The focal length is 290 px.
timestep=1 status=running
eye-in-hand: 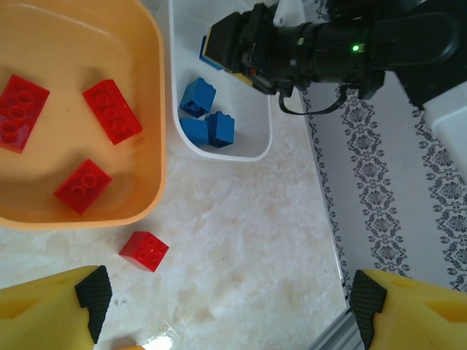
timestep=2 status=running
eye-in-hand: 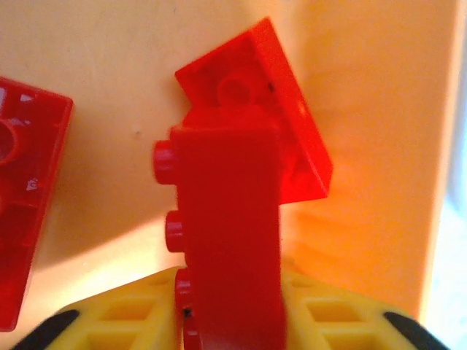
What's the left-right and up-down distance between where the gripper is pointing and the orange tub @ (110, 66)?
4.1 cm left, then 6.3 cm up
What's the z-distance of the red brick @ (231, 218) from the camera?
5.7 cm
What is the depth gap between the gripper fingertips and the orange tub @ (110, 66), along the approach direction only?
3.3 cm
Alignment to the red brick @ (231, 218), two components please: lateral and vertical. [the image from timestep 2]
0.0 cm left, then 4.0 cm up
